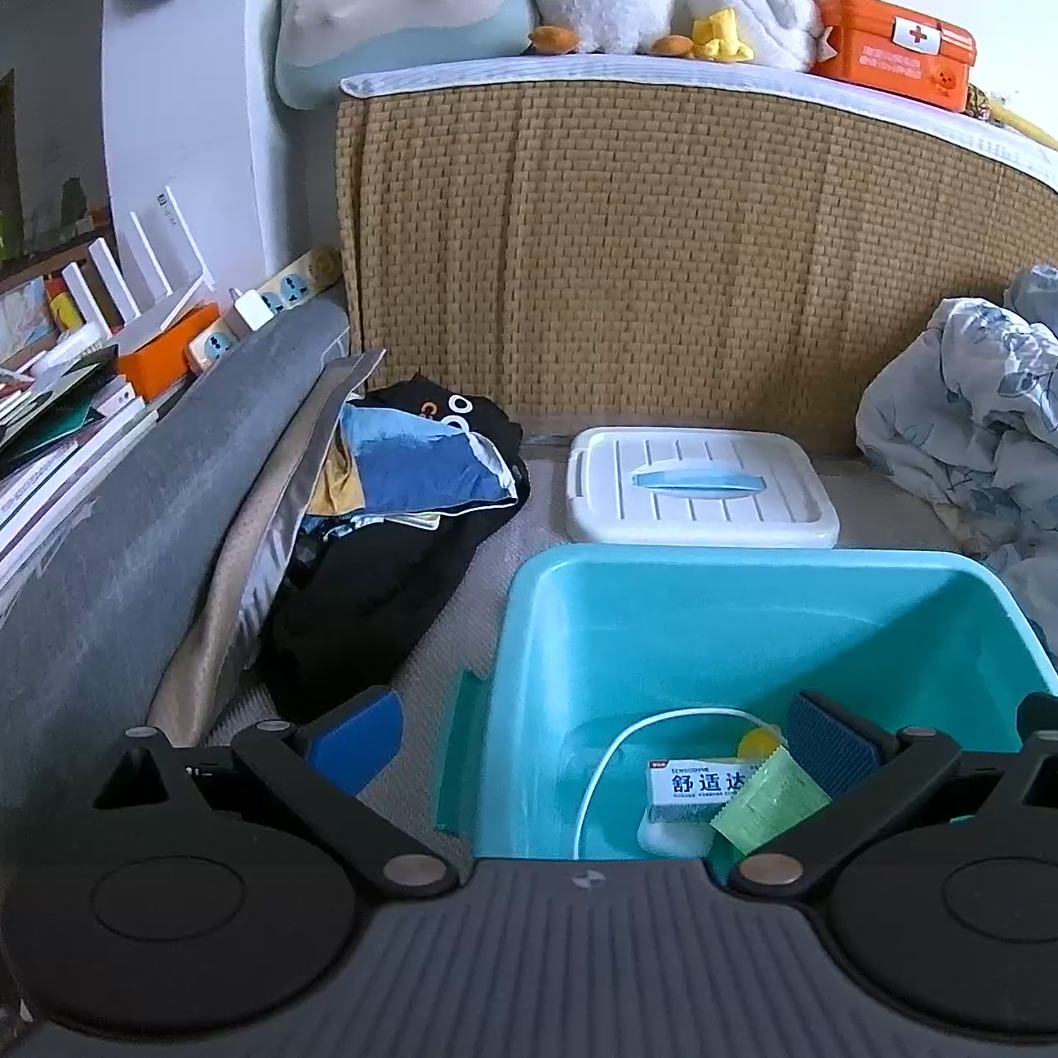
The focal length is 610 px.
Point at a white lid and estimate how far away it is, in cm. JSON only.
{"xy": [637, 485], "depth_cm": 60.3}
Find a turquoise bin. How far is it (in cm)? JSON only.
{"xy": [614, 636], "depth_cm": 31.6}
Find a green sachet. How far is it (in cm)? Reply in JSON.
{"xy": [777, 797], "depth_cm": 29.5}
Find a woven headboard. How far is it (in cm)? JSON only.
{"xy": [624, 252], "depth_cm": 60.6}
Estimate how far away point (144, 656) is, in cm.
30.3
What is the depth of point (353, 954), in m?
0.044
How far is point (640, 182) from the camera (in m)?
0.563
